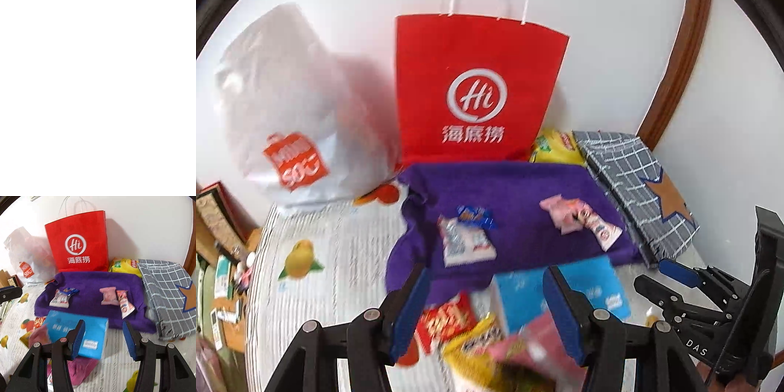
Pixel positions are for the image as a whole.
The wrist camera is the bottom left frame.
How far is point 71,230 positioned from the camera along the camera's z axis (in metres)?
0.258

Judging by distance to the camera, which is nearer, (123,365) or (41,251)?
(123,365)

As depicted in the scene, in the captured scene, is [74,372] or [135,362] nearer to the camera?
[74,372]

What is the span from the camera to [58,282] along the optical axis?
0.357 m

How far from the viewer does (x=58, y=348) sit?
2.44 inches

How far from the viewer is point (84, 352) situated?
143mm

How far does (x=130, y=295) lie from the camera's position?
0.955 ft

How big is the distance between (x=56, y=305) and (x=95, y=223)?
29.3cm

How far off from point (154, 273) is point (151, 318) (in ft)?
0.659

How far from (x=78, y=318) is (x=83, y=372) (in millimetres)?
116

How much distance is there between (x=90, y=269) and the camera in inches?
14.41

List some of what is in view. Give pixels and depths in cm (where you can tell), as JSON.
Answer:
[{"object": "pink-red stick packet", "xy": [125, 304], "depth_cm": 23.8}, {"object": "pink packet", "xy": [108, 297], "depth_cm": 27.6}, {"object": "star", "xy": [193, 298]}, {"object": "purple cloth", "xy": [90, 280], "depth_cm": 37.4}, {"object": "red paper bag", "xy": [79, 245], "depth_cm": 30.0}, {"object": "blue-and-white packet", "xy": [61, 298], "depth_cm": 29.1}]

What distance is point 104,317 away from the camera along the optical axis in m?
0.251

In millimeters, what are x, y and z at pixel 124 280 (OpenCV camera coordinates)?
(98, -51, 340)

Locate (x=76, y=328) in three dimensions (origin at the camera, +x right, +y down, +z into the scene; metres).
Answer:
(-0.024, 0.038, 0.096)

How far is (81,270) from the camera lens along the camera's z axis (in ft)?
1.238

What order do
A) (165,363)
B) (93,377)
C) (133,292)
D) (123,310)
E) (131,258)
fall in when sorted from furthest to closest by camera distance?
(131,258) > (133,292) > (123,310) > (93,377) > (165,363)

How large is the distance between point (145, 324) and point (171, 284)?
0.738ft
